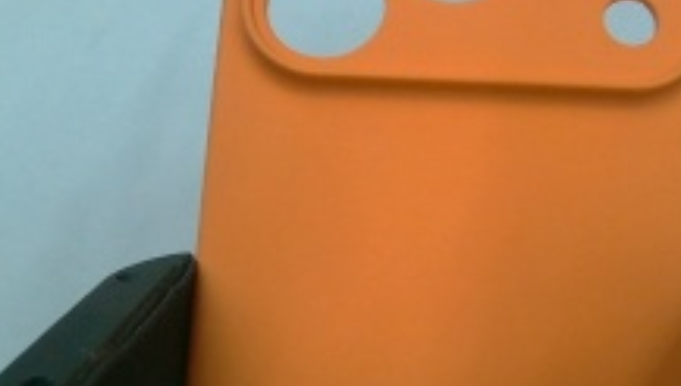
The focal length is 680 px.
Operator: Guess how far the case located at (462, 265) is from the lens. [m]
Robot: 0.081
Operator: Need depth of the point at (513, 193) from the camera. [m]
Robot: 0.083
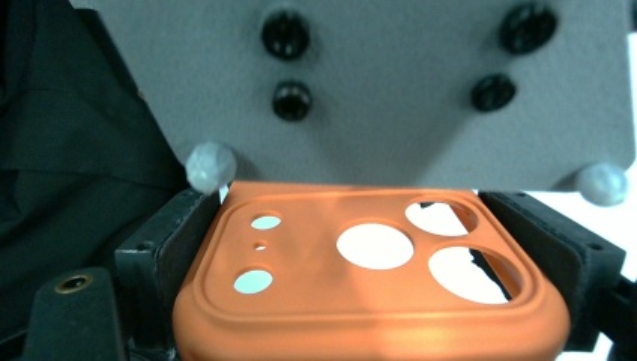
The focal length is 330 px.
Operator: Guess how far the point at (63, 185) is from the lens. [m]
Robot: 0.223
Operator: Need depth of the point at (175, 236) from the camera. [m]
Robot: 0.062
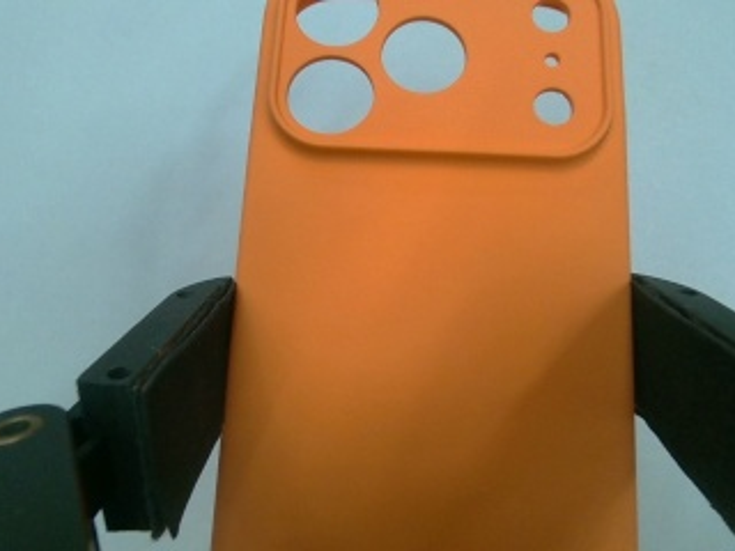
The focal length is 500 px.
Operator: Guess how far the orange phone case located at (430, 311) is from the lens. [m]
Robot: 0.082
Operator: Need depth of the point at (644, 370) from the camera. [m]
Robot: 0.081
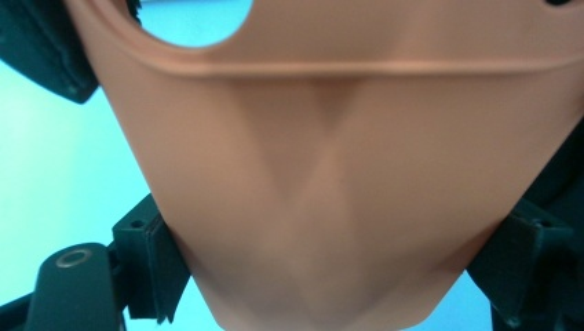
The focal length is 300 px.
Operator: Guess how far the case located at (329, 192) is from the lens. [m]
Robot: 0.055
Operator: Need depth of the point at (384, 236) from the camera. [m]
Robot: 0.065
